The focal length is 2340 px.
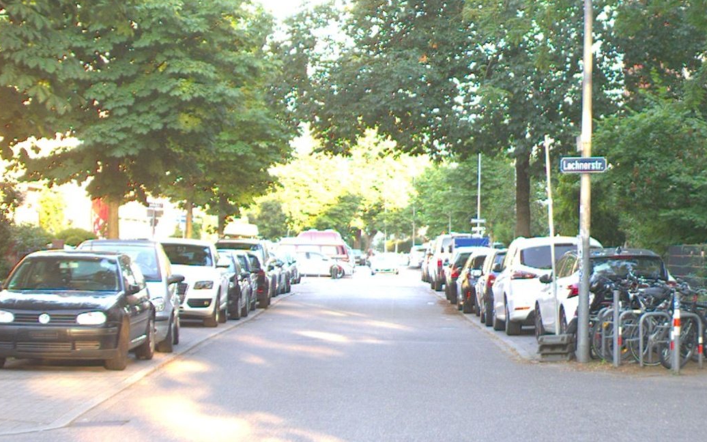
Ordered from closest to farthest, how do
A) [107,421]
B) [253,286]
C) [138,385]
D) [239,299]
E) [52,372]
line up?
[107,421] → [138,385] → [52,372] → [239,299] → [253,286]

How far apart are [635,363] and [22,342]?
297 inches

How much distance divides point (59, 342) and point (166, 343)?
10.1 feet

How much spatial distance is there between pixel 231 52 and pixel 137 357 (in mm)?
21836

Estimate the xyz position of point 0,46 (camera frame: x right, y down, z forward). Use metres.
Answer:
(-4.58, -2.26, 30.58)

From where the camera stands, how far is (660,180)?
4711cm

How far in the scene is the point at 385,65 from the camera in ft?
183

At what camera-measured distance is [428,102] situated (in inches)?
2260

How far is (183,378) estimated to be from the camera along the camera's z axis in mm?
26153

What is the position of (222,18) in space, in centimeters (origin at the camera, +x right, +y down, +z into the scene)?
(-257, -399, 4641)

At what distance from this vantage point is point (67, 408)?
71.3 ft

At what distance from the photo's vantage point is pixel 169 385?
2492 cm

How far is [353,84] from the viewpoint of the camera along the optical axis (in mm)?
57812

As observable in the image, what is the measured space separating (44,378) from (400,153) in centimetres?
3083

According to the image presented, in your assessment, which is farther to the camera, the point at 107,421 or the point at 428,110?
the point at 428,110

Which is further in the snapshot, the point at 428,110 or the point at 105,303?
the point at 428,110

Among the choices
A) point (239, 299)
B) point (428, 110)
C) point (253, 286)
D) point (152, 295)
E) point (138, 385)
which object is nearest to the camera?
point (138, 385)

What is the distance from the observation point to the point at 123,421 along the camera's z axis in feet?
65.7

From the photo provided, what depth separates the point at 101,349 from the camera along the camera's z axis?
27.9m

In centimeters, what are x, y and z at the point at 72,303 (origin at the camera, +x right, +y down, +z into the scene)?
(-336, 99, 2803)

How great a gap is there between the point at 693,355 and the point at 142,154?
21.7m

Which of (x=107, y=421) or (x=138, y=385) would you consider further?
(x=138, y=385)

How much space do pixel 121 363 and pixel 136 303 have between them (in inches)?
35.5
